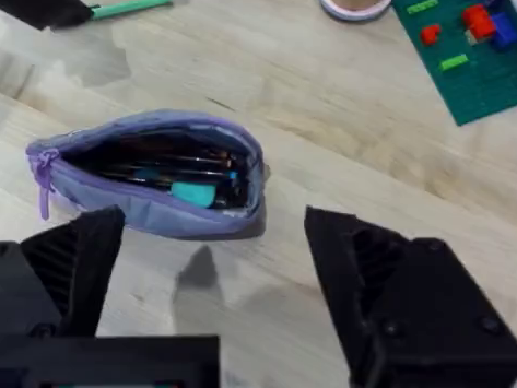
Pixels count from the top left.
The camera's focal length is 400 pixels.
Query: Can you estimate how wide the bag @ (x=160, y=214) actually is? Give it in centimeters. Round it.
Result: It's about 10 cm across.
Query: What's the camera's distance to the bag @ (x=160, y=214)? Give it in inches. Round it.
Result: Somewhere near 12 in.
